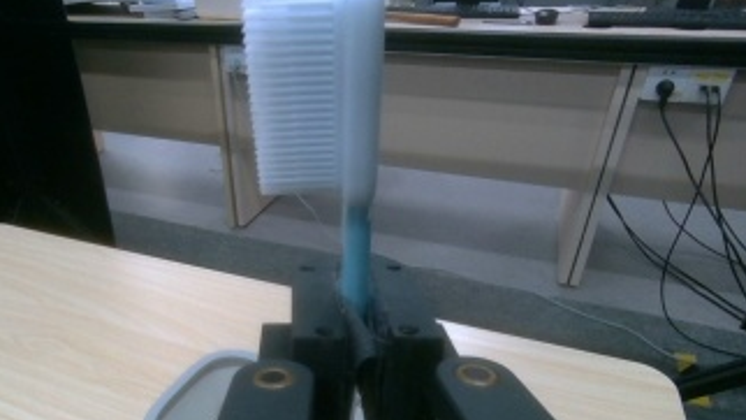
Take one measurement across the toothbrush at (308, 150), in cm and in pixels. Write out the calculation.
Physical span ~ 2.0 cm
Edges: (258, 150), (376, 150)
Apparent span = 376 - 258 = 118 px
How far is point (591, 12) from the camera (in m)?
1.394
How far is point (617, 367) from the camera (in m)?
0.412
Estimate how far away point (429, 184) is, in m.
2.289
